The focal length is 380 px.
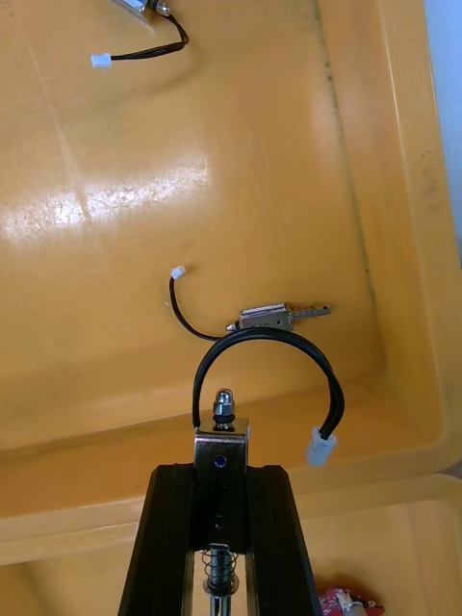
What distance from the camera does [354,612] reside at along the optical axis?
263 millimetres

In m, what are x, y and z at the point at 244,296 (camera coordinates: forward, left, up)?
(0.232, -0.014, 0.001)

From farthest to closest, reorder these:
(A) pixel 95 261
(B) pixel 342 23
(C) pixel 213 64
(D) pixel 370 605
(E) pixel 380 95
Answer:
(D) pixel 370 605 → (A) pixel 95 261 → (C) pixel 213 64 → (B) pixel 342 23 → (E) pixel 380 95

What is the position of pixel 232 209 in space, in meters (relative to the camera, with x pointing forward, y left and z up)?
(0.220, -0.006, 0.052)

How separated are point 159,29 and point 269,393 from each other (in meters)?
0.220

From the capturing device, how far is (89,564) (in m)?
0.296

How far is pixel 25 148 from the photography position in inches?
8.69

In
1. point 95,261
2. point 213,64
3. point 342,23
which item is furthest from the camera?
point 95,261

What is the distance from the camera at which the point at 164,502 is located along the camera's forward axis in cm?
8.8

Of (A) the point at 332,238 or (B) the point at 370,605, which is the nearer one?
(A) the point at 332,238

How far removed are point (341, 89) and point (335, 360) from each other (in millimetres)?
153

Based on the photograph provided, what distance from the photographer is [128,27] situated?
201 mm

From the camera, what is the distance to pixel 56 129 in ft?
0.710

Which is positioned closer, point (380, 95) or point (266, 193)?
point (380, 95)

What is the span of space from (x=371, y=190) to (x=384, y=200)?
0.018 meters

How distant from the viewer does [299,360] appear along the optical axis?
23.9cm

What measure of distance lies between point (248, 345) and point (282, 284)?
0.145 ft

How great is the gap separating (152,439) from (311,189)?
18.3 cm

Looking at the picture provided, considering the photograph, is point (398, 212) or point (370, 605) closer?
point (398, 212)

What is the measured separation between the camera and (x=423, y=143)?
5.63 inches

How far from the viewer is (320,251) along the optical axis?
222 millimetres

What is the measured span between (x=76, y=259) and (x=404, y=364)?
20.1cm

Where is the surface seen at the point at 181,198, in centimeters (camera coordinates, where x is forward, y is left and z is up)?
(22.0, 2.4, 5.8)
